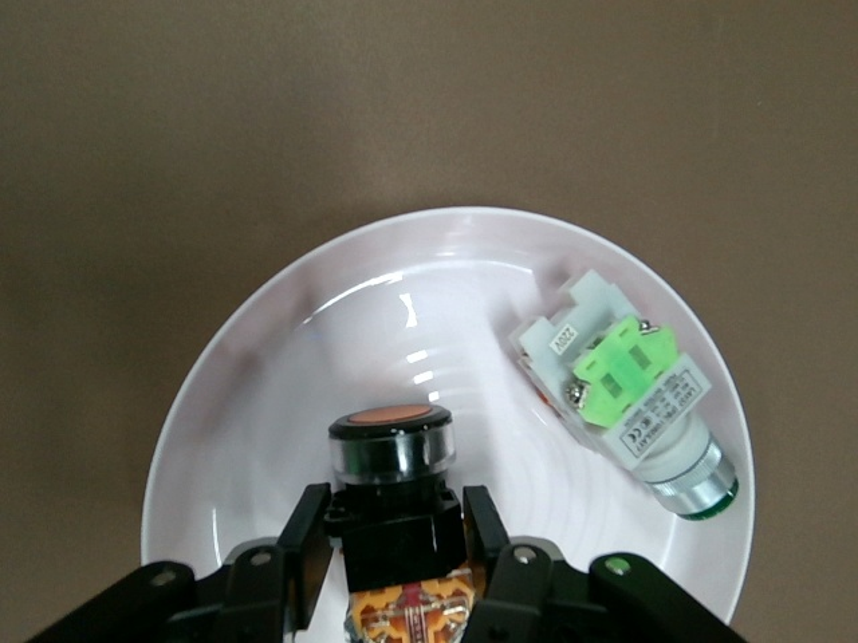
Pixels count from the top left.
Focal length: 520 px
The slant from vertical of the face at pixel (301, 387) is 85 degrees.
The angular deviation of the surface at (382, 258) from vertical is 56 degrees.
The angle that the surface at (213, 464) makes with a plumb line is 59 degrees.
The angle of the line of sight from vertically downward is 11 degrees.
